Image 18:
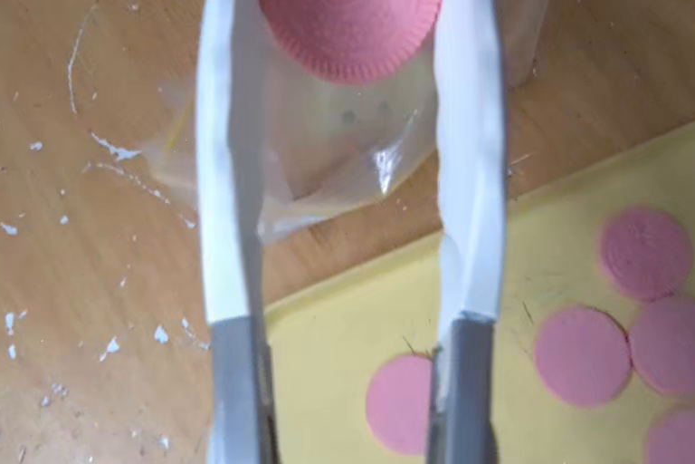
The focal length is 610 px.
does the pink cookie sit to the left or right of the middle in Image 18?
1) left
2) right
2
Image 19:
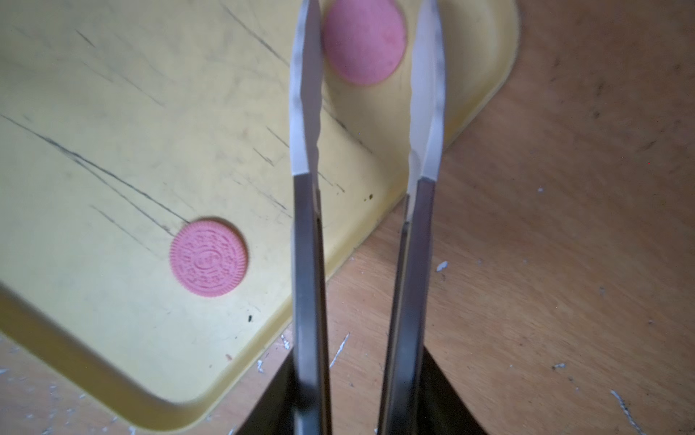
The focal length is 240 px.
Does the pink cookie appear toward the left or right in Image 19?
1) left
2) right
1
